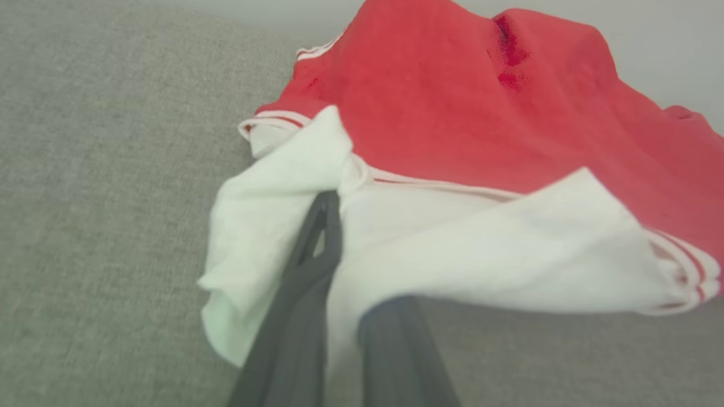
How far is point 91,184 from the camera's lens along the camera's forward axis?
0.494 ft

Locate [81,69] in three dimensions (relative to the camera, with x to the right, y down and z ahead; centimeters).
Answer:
(-13.2, -6.3, 18.5)

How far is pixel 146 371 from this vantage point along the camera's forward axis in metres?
0.121

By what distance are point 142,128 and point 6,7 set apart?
4.66 inches

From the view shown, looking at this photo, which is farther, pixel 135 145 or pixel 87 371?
pixel 135 145

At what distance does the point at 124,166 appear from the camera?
0.524 ft

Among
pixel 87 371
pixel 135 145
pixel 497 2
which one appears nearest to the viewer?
pixel 87 371

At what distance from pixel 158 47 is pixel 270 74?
6.0cm

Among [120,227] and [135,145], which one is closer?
[120,227]

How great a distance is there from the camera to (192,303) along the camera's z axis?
0.446ft

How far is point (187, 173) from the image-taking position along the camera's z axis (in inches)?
6.51

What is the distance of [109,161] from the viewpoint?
15.9 cm

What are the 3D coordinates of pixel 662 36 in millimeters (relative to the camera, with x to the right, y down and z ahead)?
(297, -165, 390)

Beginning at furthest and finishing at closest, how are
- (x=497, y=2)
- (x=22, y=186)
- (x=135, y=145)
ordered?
(x=497, y=2), (x=135, y=145), (x=22, y=186)

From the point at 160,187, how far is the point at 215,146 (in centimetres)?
3.1

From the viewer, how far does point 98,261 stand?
135 mm

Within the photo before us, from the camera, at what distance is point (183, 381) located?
0.122 m

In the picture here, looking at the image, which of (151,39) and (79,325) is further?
(151,39)

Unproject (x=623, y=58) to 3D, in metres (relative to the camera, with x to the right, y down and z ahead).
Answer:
(0.269, -0.149, 0.410)

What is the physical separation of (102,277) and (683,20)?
0.504 metres

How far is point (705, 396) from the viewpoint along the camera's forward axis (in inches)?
6.89

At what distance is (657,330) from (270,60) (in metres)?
0.238

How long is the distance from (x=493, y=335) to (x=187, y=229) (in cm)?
12.2
